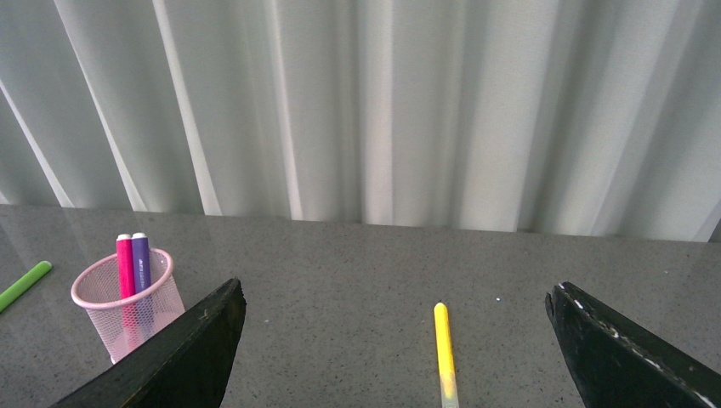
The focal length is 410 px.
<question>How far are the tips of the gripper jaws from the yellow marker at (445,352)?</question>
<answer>approx. 334 mm</answer>
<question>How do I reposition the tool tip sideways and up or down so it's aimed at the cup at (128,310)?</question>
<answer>left 215 mm, down 187 mm</answer>
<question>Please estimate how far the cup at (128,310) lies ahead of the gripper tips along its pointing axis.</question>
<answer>approx. 178 mm</answer>
